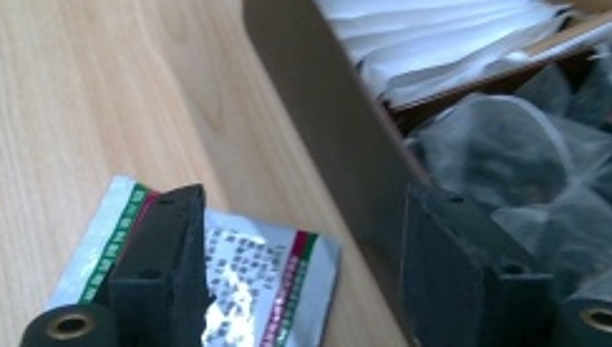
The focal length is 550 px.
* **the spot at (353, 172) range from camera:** 0.162m
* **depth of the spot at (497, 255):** 0.076m
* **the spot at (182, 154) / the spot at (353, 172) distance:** 0.067m
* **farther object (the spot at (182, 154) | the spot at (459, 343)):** the spot at (182, 154)
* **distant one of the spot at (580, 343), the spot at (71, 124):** the spot at (71, 124)
